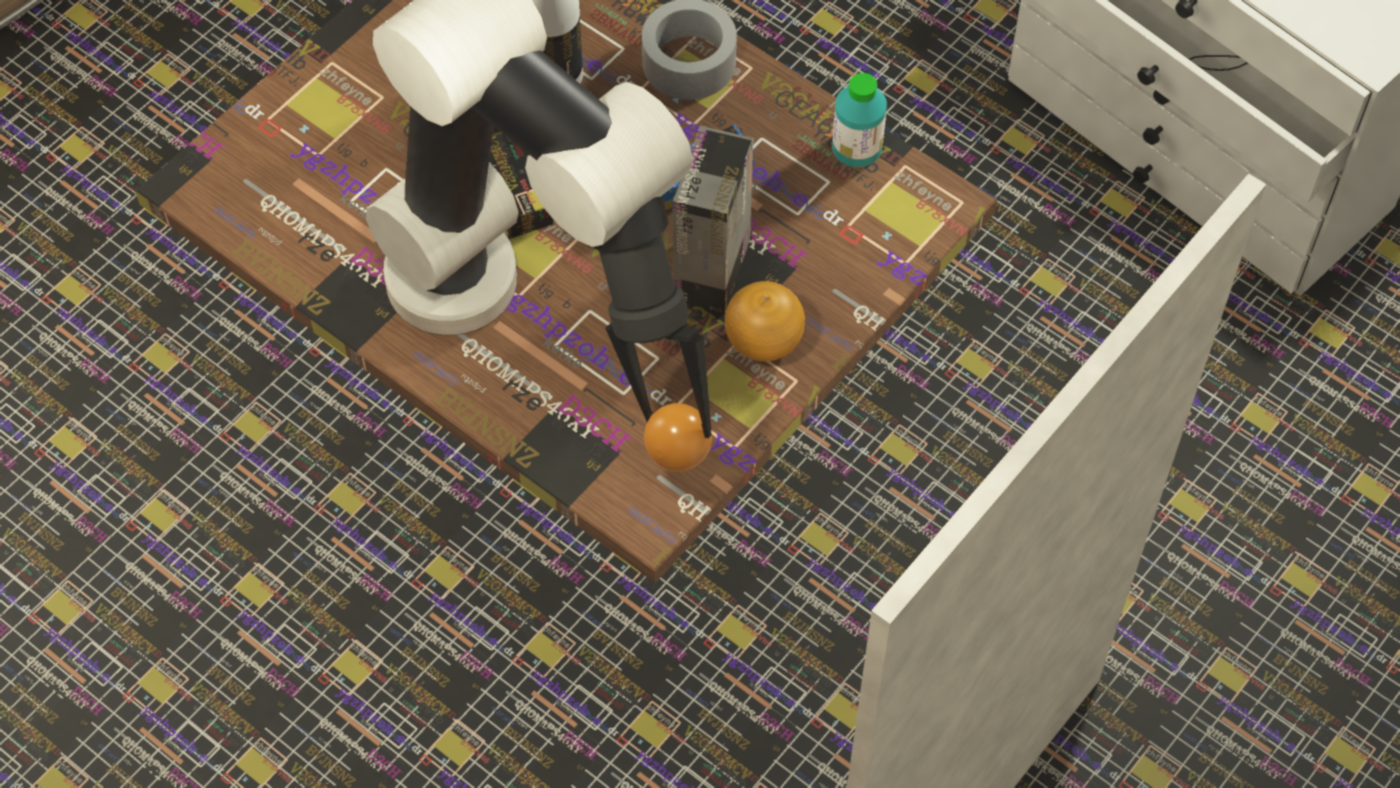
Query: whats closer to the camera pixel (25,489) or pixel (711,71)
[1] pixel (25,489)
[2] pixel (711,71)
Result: [2] pixel (711,71)
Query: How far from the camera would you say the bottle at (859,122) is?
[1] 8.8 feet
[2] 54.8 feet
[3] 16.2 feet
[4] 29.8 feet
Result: [1] 8.8 feet
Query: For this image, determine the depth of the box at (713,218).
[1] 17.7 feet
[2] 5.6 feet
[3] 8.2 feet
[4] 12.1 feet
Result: [3] 8.2 feet
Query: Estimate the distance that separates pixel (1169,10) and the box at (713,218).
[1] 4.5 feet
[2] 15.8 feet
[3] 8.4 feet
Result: [1] 4.5 feet
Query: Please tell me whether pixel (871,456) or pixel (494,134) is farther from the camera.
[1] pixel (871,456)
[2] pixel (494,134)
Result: [1] pixel (871,456)
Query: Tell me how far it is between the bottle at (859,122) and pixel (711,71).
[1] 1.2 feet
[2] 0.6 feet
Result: [2] 0.6 feet
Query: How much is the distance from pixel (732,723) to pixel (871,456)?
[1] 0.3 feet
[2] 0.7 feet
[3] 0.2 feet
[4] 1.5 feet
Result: [4] 1.5 feet
